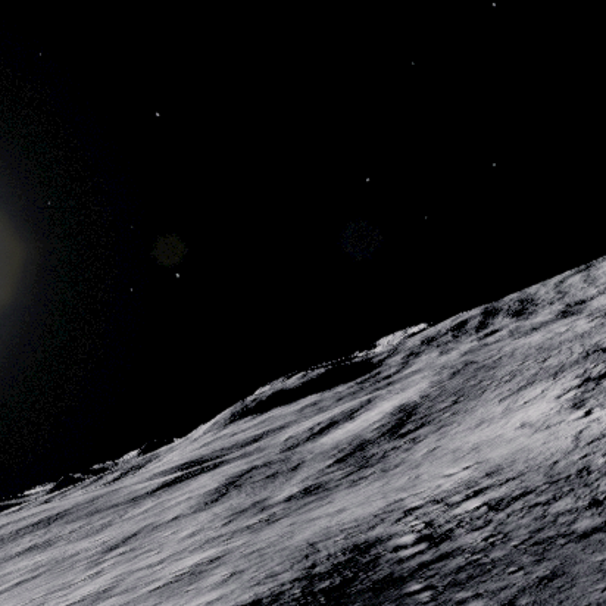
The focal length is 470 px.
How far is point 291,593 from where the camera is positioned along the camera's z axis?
59.2 feet

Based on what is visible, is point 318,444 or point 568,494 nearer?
point 568,494

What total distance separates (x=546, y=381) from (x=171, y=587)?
3483 cm

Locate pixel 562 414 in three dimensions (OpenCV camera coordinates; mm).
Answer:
(15836, 6651, 32508)

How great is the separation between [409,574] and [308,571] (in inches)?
175

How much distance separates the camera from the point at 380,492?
28.9m

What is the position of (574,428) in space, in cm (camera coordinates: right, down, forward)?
(1434, 654, 2832)

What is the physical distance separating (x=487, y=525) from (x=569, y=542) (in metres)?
3.36

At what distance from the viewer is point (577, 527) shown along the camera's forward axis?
56.8 feet

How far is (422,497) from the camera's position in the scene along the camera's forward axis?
25281 millimetres

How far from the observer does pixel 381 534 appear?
21.7 metres

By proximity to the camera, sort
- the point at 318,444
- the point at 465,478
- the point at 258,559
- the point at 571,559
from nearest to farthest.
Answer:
the point at 571,559
the point at 258,559
the point at 465,478
the point at 318,444

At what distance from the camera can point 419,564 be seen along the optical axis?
58.4 feet

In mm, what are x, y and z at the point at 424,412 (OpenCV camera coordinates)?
(11541, 10526, 50075)

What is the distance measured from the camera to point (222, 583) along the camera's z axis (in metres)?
21.0

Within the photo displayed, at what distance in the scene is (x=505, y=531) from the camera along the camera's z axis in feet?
60.6

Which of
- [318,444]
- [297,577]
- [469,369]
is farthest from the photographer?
[469,369]

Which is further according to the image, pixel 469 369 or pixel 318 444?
pixel 469 369

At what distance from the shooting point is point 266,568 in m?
21.4

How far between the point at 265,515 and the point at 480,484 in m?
13.7

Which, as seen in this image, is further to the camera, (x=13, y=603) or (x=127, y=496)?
(x=127, y=496)

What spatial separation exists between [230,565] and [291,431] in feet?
184

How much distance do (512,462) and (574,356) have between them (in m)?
26.3
